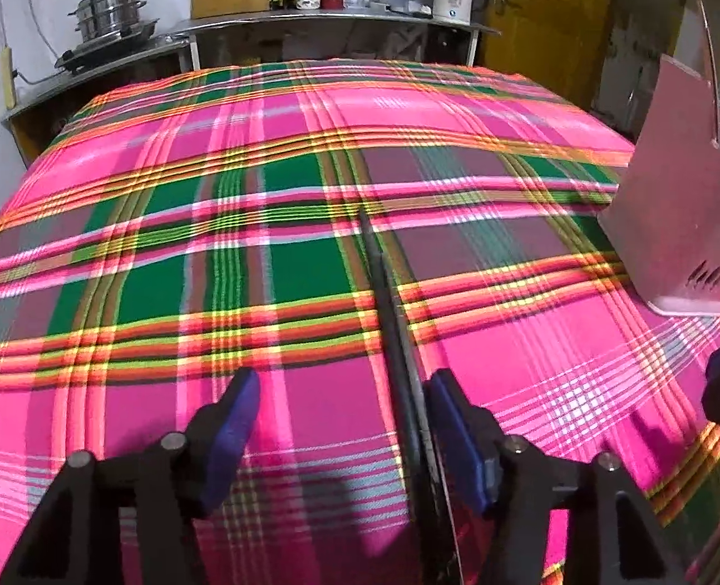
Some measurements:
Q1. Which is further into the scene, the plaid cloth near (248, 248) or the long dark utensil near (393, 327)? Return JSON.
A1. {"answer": "plaid cloth"}

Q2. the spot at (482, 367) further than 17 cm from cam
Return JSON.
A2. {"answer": false}

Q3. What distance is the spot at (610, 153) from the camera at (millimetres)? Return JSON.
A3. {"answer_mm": 296}

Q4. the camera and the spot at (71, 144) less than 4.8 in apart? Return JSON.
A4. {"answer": false}

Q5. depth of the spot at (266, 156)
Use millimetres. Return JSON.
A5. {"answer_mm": 213}

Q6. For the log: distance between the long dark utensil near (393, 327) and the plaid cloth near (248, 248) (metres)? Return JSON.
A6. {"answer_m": 0.080}

